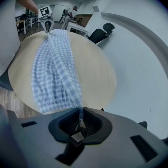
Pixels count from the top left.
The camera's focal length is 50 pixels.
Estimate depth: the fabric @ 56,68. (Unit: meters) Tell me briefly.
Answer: The range from the camera to the fabric @ 56,68 is 0.192 m.
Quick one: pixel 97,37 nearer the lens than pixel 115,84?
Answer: No.
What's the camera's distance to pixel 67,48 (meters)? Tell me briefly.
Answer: The distance between the lens and pixel 67,48 is 0.284 m.
